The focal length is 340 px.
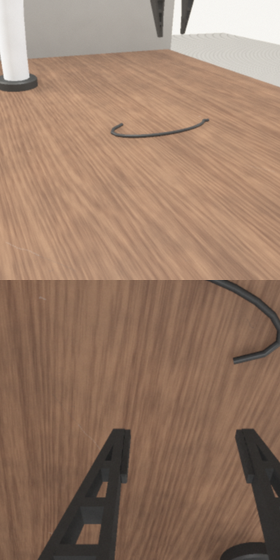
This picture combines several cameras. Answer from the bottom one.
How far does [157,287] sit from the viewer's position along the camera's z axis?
252mm

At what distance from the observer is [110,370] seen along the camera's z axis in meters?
0.301

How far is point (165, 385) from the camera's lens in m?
0.307

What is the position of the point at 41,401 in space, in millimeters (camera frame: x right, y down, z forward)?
(-93, -17, 329)

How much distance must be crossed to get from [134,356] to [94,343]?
0.112 feet

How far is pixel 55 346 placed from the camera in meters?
0.291

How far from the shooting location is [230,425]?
33.1cm

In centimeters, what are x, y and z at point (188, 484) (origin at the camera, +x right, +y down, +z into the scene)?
(5.5, 7.3, 38.9)

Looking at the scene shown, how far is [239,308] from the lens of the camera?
0.845 feet

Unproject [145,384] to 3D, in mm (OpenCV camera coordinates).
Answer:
(6, -32, 308)

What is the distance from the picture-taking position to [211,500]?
0.405 meters

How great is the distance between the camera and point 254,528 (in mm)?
433

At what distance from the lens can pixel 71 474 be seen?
392mm
